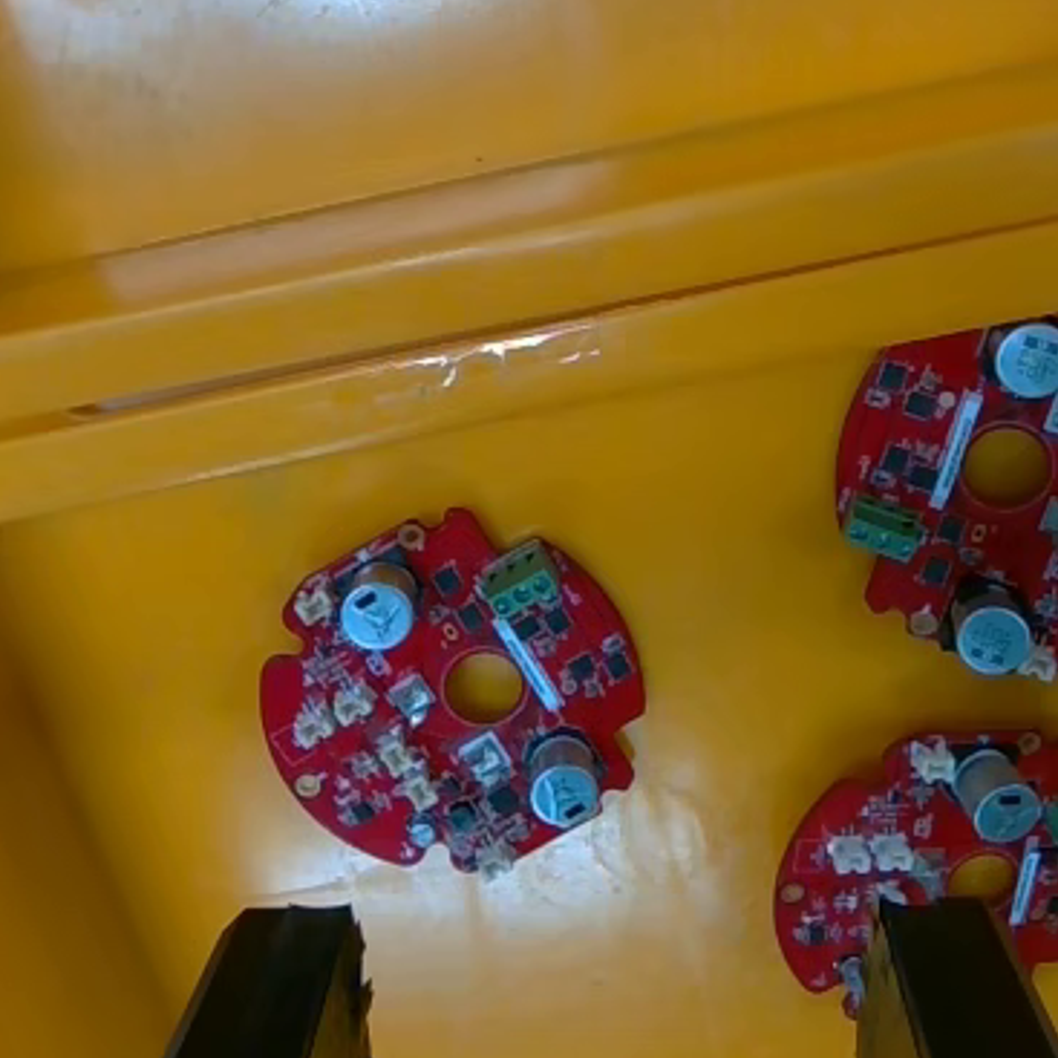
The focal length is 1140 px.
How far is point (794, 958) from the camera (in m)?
0.290
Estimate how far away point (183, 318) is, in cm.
19.4
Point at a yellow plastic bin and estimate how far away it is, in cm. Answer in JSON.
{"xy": [344, 33], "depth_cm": 24.0}
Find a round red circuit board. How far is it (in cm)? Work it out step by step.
Position in the image: (906, 825)
Endpoints: (780, 876), (1054, 838)
Apparent size = sqrt((1054 - 780)**2 + (876 - 838)**2) = 277 px
Actual size ~ 7.1 cm
Depth = focal length * actual size / apparent size = 1140 * 7.1 / 277 = 29.2 cm
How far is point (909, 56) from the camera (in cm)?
23.7
